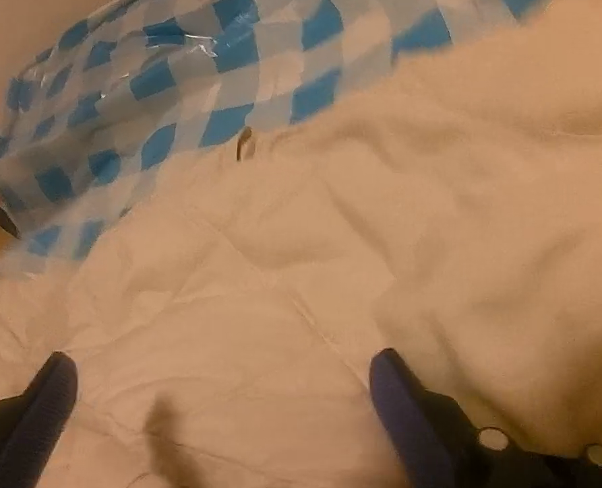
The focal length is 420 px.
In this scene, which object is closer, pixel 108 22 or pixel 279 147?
pixel 279 147

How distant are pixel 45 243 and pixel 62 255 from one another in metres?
0.060

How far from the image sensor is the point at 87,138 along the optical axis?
49.5 centimetres

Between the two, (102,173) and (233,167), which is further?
(102,173)

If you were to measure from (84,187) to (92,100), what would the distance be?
13.0cm

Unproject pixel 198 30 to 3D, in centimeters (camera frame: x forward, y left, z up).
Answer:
(47.8, 12.2, 27.8)

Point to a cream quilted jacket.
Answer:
[425, 235]

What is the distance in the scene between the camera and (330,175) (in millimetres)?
184

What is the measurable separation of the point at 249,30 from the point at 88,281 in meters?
0.355

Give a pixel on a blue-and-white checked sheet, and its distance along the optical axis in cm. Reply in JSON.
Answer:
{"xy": [222, 66], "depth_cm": 45.5}

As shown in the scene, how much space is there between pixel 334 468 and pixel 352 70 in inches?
11.99

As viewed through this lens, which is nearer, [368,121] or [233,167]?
[368,121]

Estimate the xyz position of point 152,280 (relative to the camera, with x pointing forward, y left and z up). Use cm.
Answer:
(22.7, 8.4, -2.1)

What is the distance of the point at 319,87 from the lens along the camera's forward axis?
1.179 ft

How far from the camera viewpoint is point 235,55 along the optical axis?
0.451 m

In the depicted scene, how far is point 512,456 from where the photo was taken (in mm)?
72

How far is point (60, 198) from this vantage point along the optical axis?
553mm

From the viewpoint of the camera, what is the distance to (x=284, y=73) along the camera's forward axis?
0.412 m

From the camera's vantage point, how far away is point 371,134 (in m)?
0.173
